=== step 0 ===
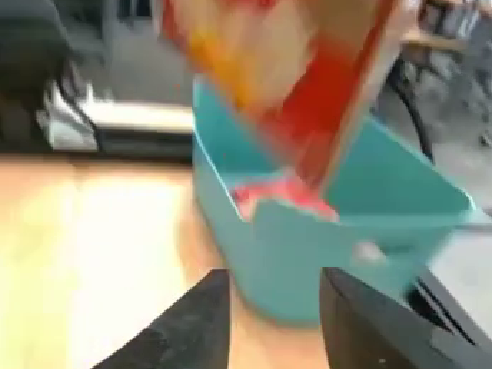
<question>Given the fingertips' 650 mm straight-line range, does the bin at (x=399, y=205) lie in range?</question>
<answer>Yes</answer>
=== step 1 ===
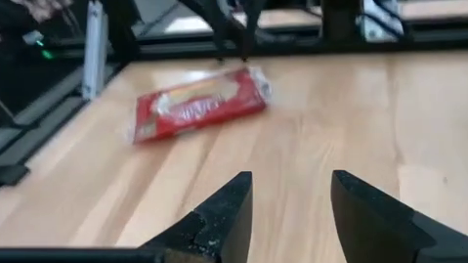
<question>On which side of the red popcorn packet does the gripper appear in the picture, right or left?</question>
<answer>right</answer>
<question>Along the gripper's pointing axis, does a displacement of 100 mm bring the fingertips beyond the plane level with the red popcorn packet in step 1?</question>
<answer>No</answer>
